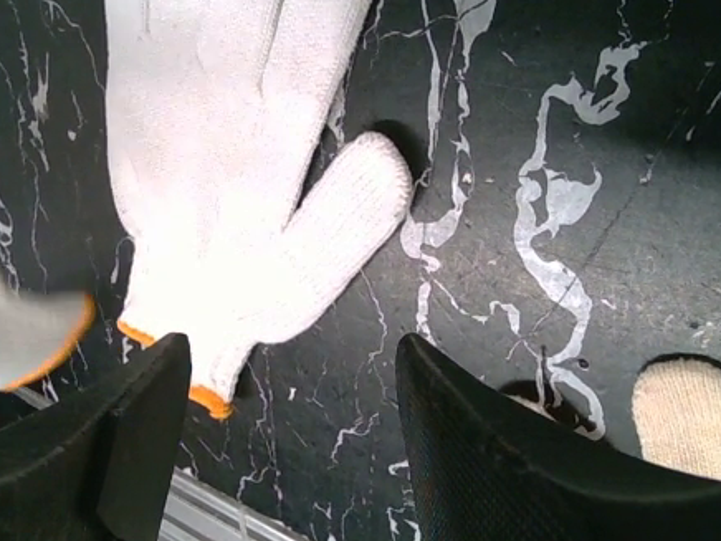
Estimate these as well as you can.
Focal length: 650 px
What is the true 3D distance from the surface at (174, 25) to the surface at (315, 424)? roughly 17.7 centimeters
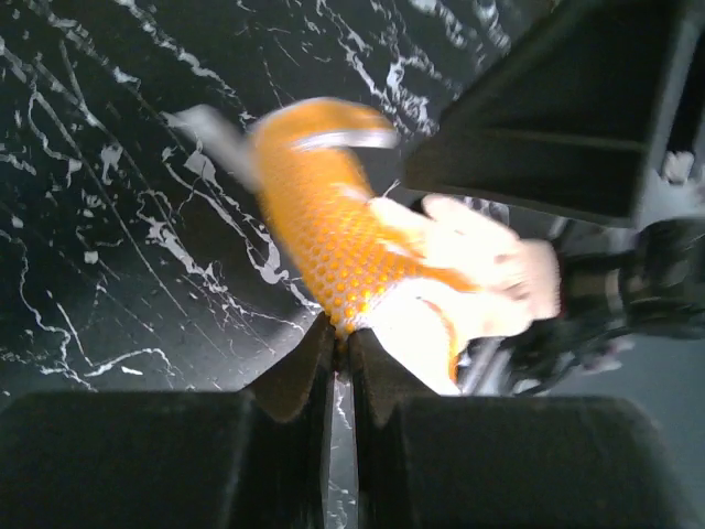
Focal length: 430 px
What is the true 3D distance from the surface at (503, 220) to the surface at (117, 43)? roughly 33.1 centimeters
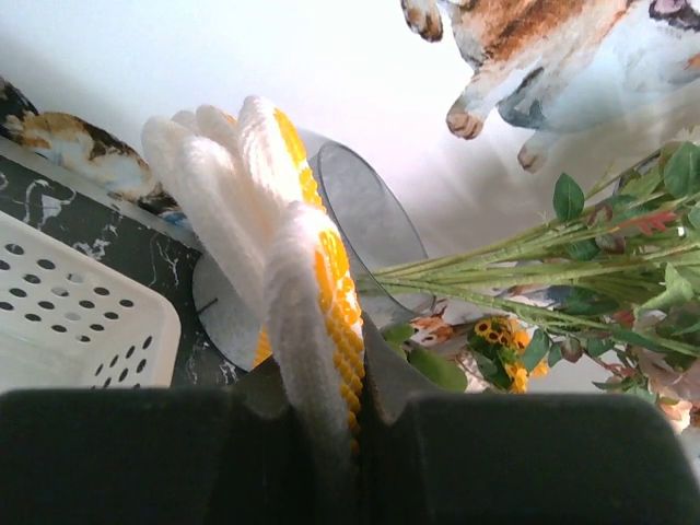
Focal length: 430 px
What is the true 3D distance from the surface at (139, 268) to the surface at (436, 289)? roughly 25.2 centimeters
